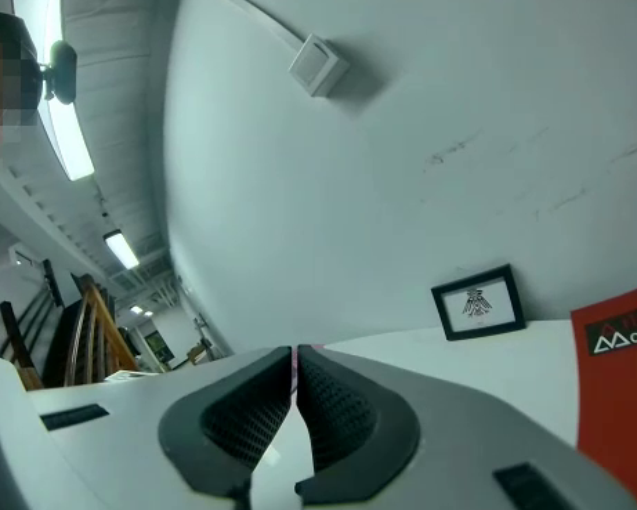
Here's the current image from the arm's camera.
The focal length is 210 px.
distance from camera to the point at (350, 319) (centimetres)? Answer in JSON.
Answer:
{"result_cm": 64.2}
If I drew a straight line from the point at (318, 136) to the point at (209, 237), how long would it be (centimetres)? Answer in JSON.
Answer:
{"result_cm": 102.0}
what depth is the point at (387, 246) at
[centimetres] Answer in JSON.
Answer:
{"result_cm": 44.3}
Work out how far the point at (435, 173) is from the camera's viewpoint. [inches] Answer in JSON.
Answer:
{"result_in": 12.4}
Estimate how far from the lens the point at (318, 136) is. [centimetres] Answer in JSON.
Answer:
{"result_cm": 41.5}
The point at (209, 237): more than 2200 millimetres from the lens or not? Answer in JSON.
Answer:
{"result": false}
